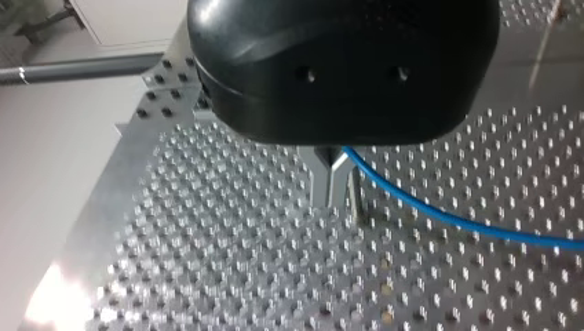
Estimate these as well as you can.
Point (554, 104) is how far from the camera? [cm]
36.5

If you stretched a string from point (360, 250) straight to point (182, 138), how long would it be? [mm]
220

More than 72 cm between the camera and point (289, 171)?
No

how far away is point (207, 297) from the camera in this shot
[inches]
12.1

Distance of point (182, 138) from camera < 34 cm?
No

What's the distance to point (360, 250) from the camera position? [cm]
30.8

